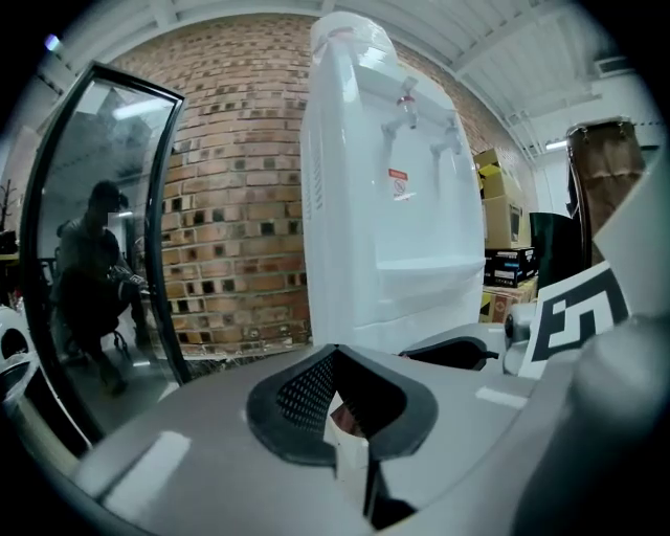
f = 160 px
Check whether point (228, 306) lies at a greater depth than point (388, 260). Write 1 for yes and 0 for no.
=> 1
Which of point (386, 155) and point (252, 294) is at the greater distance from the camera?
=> point (252, 294)
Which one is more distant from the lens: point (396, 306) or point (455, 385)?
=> point (396, 306)
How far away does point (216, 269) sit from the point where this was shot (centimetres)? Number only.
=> 45.8
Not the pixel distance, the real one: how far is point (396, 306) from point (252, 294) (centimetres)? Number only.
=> 48.7
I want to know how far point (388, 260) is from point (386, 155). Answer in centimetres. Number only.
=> 14.5
